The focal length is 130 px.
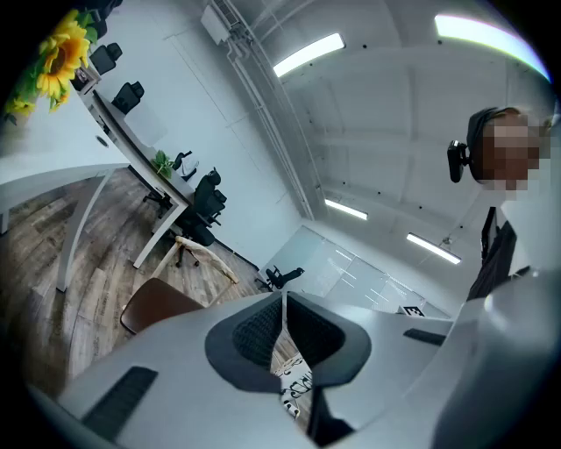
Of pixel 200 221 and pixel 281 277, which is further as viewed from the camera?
pixel 281 277

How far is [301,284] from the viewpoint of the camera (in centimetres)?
360.2

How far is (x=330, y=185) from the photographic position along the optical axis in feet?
13.127

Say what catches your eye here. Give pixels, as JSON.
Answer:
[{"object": "seat", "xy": [156, 302]}]

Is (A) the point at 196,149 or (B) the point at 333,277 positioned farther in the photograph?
(B) the point at 333,277

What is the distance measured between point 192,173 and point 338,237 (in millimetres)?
4218

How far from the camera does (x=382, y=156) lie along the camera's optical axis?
226.1 cm

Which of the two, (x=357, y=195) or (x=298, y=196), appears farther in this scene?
(x=298, y=196)

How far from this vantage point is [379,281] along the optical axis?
2841 mm

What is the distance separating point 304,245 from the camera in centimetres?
436.4

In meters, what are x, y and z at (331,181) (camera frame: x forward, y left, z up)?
(4.024, -1.576, 1.496)

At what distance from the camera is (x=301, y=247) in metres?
4.349

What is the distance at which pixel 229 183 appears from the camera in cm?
297.4

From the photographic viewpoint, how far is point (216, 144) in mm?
2430

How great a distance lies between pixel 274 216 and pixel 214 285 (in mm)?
2932

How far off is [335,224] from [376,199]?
1610mm

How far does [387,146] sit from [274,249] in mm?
4355

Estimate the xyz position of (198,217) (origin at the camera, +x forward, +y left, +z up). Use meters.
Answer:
(1.336, 0.936, 0.116)
